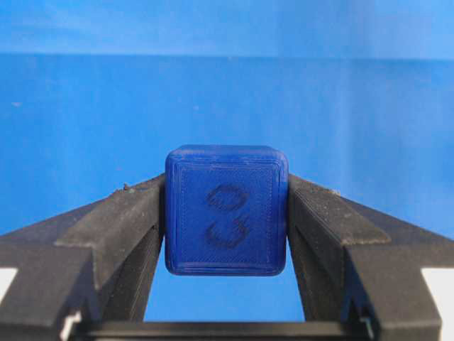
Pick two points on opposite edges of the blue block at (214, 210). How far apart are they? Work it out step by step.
Actual span ≈ 3.8 cm
Edge pixels: (164, 210), (286, 210)
Apparent span = 286 - 164 = 122 px
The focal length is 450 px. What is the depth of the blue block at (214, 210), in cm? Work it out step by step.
Depth = focal length * actual span / apparent span = 450 * 3.8 / 122 = 14.0 cm
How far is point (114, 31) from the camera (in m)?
0.34
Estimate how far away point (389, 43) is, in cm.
34.1
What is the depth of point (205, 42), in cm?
33.7
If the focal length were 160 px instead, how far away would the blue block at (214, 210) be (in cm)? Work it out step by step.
Depth = focal length * actual span / apparent span = 160 * 3.8 / 122 = 5.0 cm
